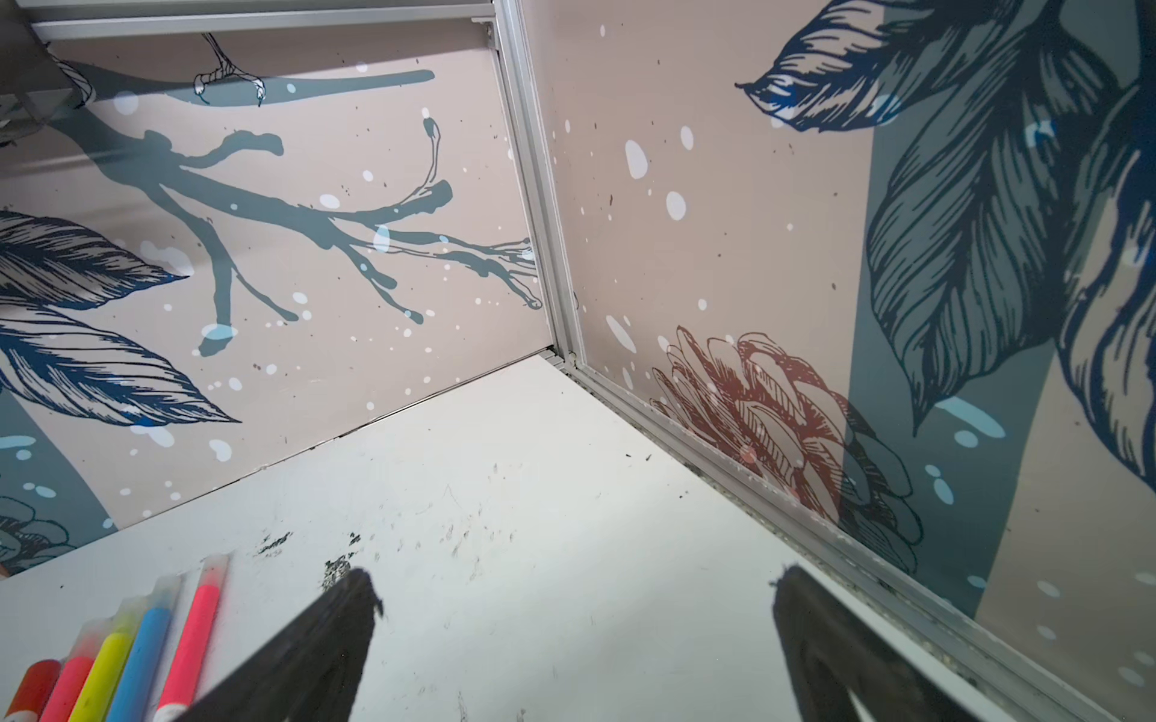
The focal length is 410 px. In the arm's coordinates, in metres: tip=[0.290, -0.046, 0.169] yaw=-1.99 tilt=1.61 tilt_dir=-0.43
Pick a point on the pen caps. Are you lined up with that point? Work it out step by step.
Pen caps: at (214, 566)
Spot straight below the gripper: below the image
Offset right in the image: about -0.322 m
Offset up in the image: about 0.175 m
Image right, in the arm's axes = (cos(yaw), sin(yaw)) = (cos(-1.99), sin(-1.99)) = (-0.407, -0.913)
Image up, in the arm's axes = (-sin(yaw), cos(yaw)) = (0.913, -0.407)
Move = offset right * image right + offset up * image up = -0.322 * (-0.407, -0.913) + 0.175 * (0.913, -0.407) = (0.291, 0.223) m
New position = tip + move = (0.290, -0.046) + (0.291, 0.223) = (0.581, 0.177) m
Length of the move = sqrt(0.291^2 + 0.223^2) = 0.367 m
Lined up (within 0.02 m)? 0.367 >= 0.02, so no
